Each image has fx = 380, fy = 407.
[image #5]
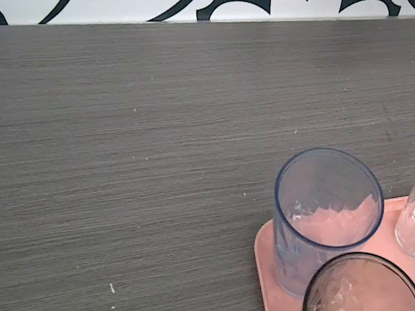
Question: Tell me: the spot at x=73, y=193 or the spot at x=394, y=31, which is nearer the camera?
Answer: spot at x=73, y=193

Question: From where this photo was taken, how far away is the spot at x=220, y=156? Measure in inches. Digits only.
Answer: 18.6

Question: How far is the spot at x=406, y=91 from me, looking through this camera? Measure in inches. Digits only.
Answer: 20.7

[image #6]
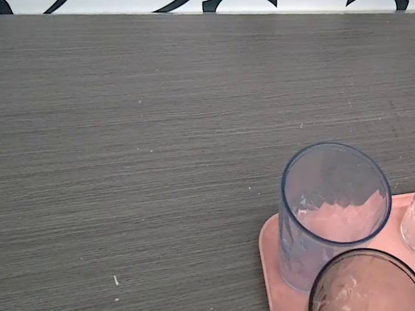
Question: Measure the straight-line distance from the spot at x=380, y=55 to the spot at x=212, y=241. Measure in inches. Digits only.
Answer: 14.9

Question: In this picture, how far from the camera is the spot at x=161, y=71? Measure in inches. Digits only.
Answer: 21.4

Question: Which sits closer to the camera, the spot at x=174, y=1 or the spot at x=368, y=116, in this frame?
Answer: spot at x=368, y=116

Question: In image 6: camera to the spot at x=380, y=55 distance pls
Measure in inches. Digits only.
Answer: 21.9

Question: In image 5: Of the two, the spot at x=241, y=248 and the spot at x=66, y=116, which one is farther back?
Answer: spot at x=66, y=116

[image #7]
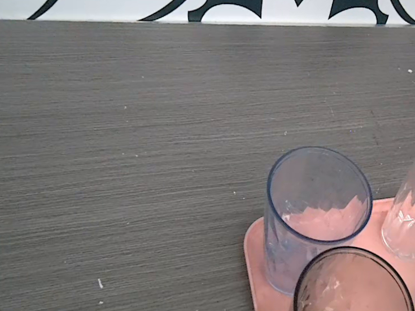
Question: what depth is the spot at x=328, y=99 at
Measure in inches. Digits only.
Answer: 21.2

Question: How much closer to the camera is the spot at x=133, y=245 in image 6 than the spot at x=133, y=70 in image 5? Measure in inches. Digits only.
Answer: 6.0

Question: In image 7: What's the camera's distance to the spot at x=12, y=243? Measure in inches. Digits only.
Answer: 16.3

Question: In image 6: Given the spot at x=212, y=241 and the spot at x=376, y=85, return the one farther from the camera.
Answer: spot at x=376, y=85

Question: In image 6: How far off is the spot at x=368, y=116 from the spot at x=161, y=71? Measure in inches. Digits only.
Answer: 11.1

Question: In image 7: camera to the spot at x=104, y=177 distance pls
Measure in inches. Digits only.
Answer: 18.1

